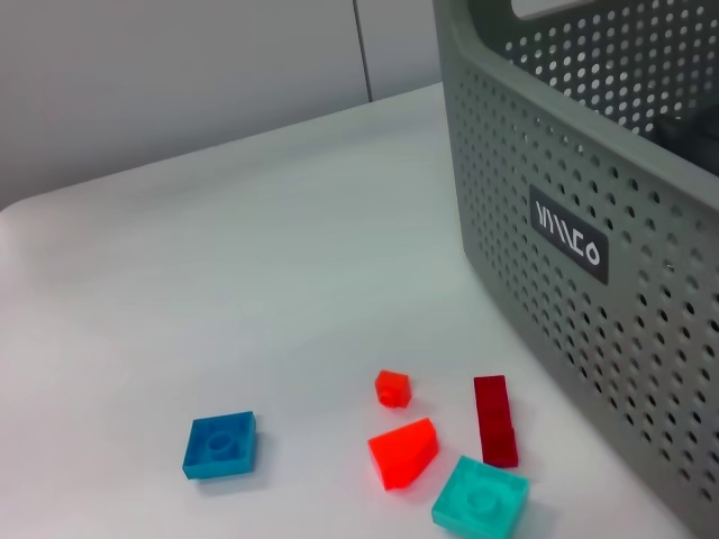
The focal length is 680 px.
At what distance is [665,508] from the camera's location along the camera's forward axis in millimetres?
282

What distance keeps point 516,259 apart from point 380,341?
0.10 meters

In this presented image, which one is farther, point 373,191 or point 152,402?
point 373,191

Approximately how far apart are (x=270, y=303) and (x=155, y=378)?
3.32 inches

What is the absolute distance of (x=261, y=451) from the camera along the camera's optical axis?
343 mm

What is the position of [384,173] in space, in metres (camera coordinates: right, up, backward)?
(0.015, 0.082, -0.558)

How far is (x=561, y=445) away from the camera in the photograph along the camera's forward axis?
0.32m

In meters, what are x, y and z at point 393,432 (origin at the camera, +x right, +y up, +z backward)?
(0.013, -0.075, -0.319)

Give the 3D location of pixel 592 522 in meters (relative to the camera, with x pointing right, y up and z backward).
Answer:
(0.093, -0.103, -0.283)

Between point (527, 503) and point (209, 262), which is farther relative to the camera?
point (209, 262)

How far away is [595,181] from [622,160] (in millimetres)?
27

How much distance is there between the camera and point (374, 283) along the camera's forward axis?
1.443ft

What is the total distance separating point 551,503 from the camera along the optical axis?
0.29m

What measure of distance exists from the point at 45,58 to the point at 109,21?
0.07 meters

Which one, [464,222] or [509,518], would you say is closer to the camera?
[509,518]

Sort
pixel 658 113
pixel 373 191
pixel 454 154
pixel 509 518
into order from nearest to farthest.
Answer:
pixel 509 518 → pixel 454 154 → pixel 658 113 → pixel 373 191

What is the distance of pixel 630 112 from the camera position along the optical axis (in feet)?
1.50

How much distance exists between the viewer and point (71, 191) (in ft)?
2.08

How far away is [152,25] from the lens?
61.3 cm

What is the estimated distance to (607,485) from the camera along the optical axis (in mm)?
296

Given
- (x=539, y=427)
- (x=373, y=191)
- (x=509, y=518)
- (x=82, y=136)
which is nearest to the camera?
(x=509, y=518)

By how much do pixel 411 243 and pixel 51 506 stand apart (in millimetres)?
266

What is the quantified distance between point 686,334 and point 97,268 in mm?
420
